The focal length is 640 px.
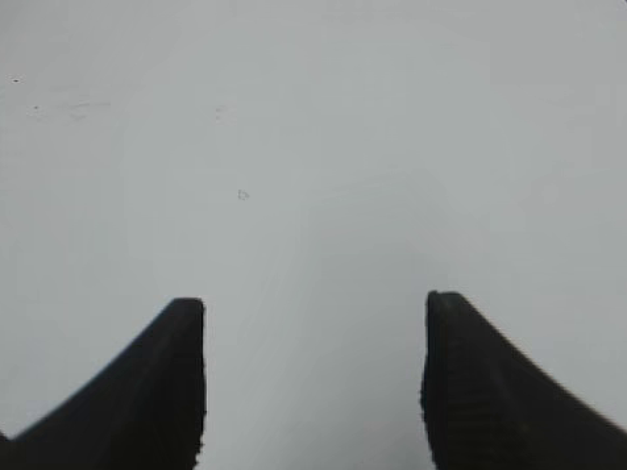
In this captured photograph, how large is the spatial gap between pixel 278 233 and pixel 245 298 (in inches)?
1.99

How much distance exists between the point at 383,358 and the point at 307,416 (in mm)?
54

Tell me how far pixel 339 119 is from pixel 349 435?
0.762 feet

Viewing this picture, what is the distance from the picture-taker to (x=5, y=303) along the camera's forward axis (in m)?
0.38

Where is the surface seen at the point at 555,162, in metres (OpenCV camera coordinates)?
(0.172, -0.052, 0.458)

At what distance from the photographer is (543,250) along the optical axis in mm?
415

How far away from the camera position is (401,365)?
36.8 centimetres

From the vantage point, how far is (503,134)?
471mm

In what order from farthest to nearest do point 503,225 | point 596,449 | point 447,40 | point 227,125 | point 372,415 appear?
1. point 447,40
2. point 227,125
3. point 503,225
4. point 372,415
5. point 596,449

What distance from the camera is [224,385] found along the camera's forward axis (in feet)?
1.18

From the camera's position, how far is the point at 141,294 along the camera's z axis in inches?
15.33

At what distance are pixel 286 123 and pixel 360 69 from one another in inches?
3.29

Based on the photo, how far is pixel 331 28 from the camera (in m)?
0.54

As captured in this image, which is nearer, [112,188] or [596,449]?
[596,449]

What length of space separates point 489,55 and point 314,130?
16.7 centimetres

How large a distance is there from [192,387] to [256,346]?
268mm

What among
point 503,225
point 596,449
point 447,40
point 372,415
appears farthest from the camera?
point 447,40

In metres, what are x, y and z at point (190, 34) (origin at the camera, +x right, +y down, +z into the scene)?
(-0.101, -0.164, 0.526)

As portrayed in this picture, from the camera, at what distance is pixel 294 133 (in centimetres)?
46.7

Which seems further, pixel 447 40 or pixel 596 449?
pixel 447 40

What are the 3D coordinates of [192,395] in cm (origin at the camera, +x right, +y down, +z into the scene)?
(-2.0, 2.6, 10.8)

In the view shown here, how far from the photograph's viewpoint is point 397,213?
1.404 feet

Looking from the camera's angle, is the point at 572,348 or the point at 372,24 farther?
the point at 372,24
